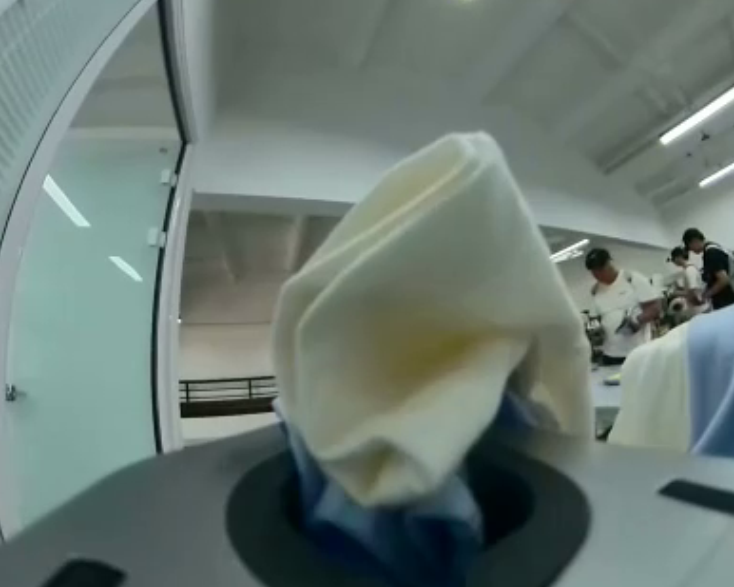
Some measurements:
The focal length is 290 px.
* **distance from camera to the surface at 567,149:** 3.1 m
* **distance from camera to the surface at 324,187:** 1.8 m
* **distance from camera to the surface at 259,331:** 6.9 m
* **distance from camera to the surface at 289,244:** 5.7 m
* **distance from camera to the surface at 567,179:** 2.9 m
* **distance from camera to the surface at 246,352:** 6.7 m
* **the surface at 341,99 camera distance:** 2.0 m
* **true distance the surface at 567,149 to the surface at 246,352:** 7.5 m
